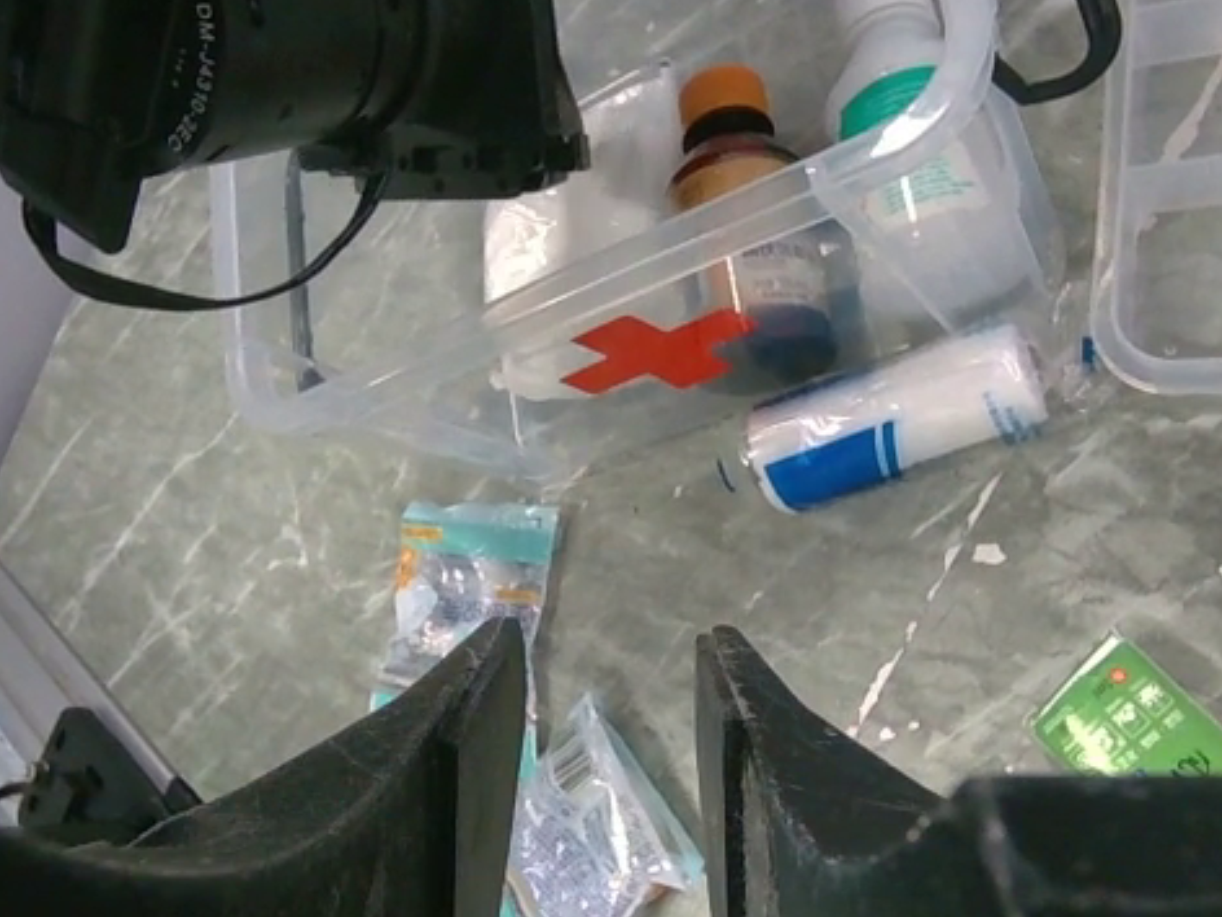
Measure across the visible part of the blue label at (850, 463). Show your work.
Actual span ≈ 3.8 cm
Opposite edges: (773, 491), (898, 447)
Span in the image = √((898 - 773)² + (491 - 447)²) = 133 px
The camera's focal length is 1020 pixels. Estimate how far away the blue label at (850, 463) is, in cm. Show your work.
Distance from the camera = focal length · actual span / span in the image = 1020 · 3.8 / 133 = 29.1 cm
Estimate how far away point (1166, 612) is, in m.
0.266
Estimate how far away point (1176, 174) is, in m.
0.281
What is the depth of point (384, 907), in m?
0.069
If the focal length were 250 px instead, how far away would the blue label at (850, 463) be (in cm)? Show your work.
Distance from the camera = focal length · actual span / span in the image = 250 · 3.8 / 133 = 7.1 cm
